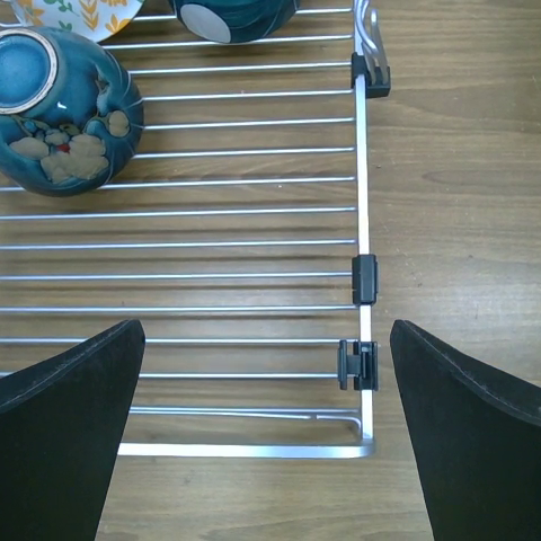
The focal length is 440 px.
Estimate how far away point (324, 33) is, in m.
0.394
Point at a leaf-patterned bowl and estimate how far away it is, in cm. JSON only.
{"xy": [97, 19], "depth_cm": 34.2}
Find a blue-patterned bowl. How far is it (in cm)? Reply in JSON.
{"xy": [52, 106], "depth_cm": 28.0}
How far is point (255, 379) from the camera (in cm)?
35.0
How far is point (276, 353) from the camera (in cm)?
35.2
